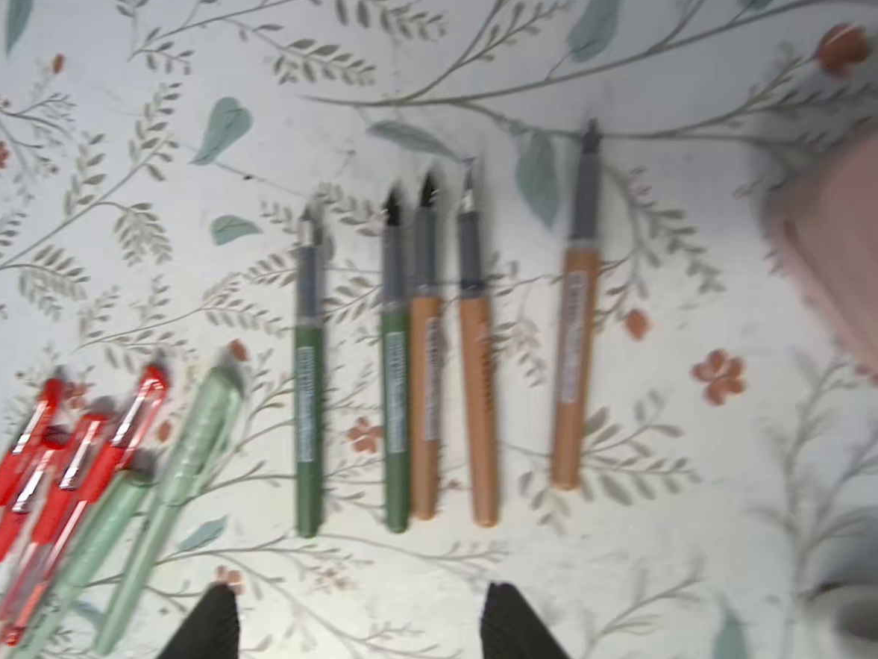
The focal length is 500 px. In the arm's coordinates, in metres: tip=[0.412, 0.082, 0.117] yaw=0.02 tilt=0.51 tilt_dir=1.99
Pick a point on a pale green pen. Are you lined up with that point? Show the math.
Pale green pen: at (203, 441)
Spot straight below the gripper: (425, 476)
Gap right in the picture ~ -0.093 m
Gap up in the picture ~ 0.008 m
Picture right, in the arm's axes = (cos(yaw), sin(yaw)) = (cos(0.02), sin(0.02)) = (1.000, 0.020)
Picture up, in the arm's axes = (-sin(yaw), cos(yaw)) = (-0.020, 1.000)
Move = gap right * picture right + gap up * picture up = -0.093 * (1.000, 0.020) + 0.008 * (-0.020, 1.000) = (-0.093, 0.006) m
Goal = tip + move = (0.412, 0.082) + (-0.093, 0.006) = (0.319, 0.088) m
Length of the move = sqrt((-0.093)**2 + 0.006**2) = 0.093 m
Lined up (within 0.02 m)? 0.093 >= 0.02, so no
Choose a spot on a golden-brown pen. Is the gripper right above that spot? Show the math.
Golden-brown pen: at (580, 257)
Spot straight below the gripper: (425, 476)
Gap right in the picture ~ 0.055 m
Gap up in the picture ~ 0.075 m
Picture right, in the arm's axes = (cos(yaw), sin(yaw)) = (cos(0.02), sin(0.02)) = (1.000, 0.020)
Picture up, in the arm's axes = (-sin(yaw), cos(yaw)) = (-0.020, 1.000)
Move = gap right * picture right + gap up * picture up = 0.055 * (1.000, 0.020) + 0.075 * (-0.020, 1.000) = (0.053, 0.076) m
Goal = tip + move = (0.412, 0.082) + (0.053, 0.076) = (0.465, 0.158) m
Length of the move = sqrt(0.053**2 + 0.076**2) = 0.093 m
Lined up (within 0.02 m)? 0.093 >= 0.02, so no
